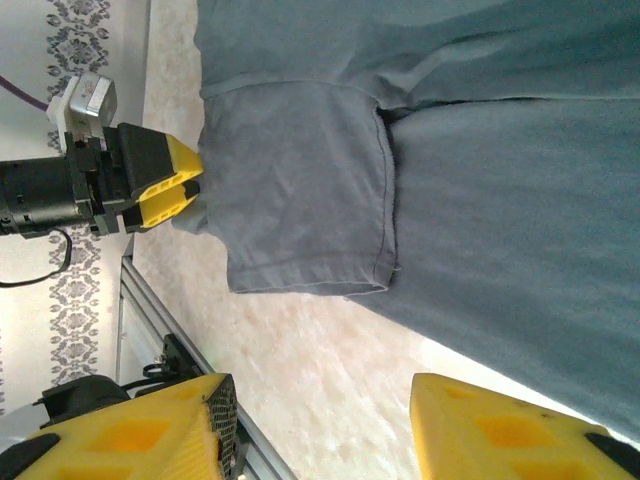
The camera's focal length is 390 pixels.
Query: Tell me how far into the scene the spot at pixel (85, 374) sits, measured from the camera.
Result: 70.0 centimeters
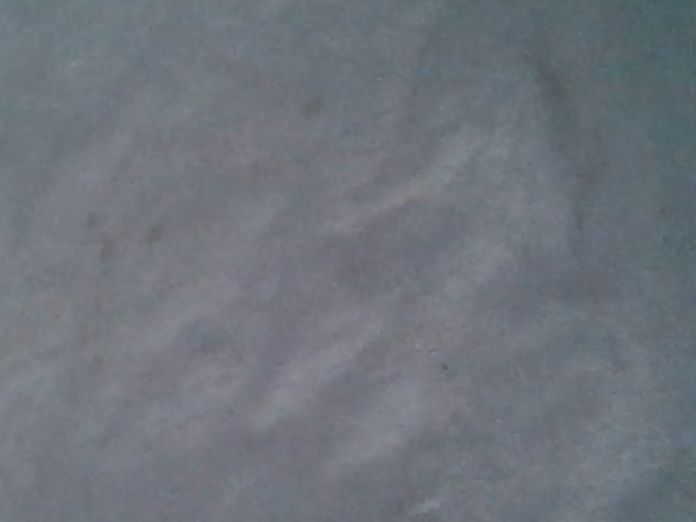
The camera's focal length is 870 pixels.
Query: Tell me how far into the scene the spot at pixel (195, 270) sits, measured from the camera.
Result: 30.0 centimeters
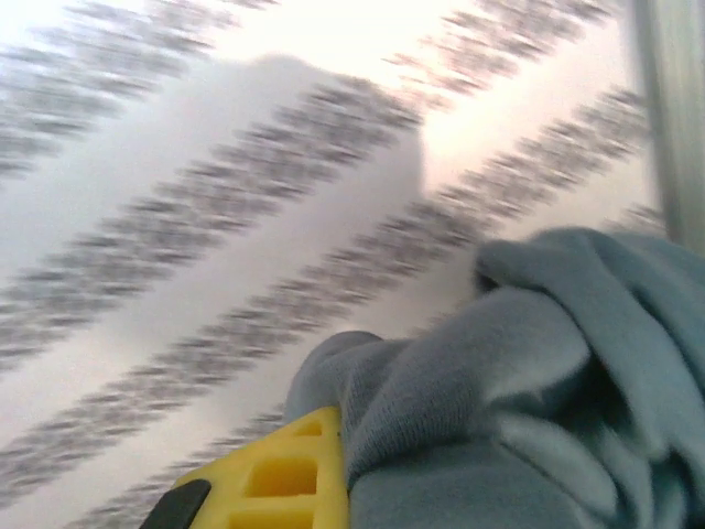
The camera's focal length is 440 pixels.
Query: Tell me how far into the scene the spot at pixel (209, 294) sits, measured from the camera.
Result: 41.8 centimeters
